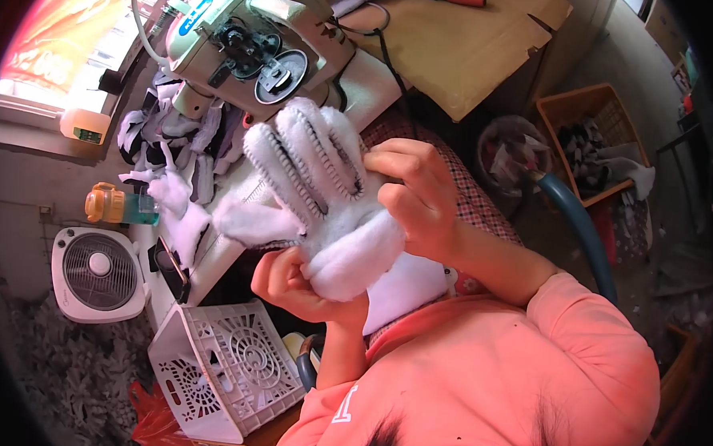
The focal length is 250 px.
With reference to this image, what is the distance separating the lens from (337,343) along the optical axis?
279mm

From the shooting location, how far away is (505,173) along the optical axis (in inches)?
25.44

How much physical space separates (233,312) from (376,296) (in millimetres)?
406

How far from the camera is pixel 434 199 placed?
0.558 ft

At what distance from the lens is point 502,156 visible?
626mm

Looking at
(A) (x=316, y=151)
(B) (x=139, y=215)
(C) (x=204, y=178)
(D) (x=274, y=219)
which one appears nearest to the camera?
(A) (x=316, y=151)

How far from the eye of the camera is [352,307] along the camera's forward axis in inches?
9.24

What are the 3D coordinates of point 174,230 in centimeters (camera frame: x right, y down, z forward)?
(-37.4, 1.9, 40.6)

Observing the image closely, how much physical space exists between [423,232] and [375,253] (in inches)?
1.55

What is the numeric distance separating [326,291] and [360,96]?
0.26 m

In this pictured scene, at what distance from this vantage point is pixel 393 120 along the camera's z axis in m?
0.46

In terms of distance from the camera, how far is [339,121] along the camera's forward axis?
18.2cm

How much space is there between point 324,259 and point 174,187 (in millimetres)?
433

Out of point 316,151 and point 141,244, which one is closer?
point 316,151

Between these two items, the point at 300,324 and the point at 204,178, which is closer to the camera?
the point at 204,178

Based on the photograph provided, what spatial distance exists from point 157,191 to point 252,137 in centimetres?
38.1

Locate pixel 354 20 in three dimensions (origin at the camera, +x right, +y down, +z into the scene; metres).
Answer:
(-0.003, -0.341, 0.310)

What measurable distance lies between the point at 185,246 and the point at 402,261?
40.9 cm

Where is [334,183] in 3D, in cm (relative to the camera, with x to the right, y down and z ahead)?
(-1.7, -2.9, 18.2)

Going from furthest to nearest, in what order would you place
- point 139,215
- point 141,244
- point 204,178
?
point 141,244, point 139,215, point 204,178

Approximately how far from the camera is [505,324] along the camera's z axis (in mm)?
209

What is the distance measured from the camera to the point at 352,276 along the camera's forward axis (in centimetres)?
19.1
